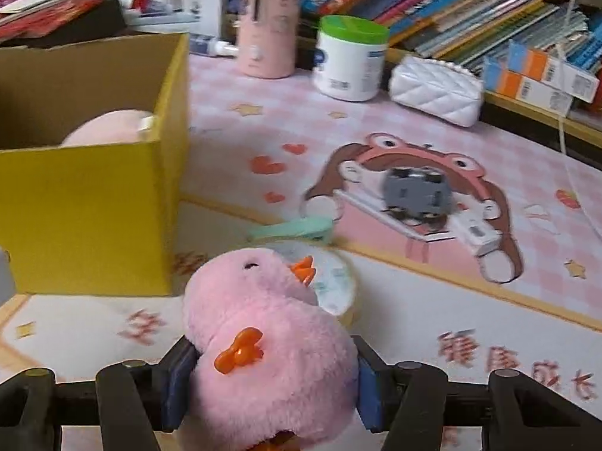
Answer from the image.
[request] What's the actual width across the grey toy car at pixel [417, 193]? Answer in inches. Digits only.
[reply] 2.7
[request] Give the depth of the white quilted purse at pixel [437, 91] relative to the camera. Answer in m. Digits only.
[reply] 0.523
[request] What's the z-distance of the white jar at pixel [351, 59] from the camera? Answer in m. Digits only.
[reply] 0.525
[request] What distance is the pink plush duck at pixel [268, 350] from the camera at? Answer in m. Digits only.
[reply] 0.105
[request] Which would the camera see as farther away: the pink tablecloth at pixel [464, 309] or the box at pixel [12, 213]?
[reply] pink tablecloth
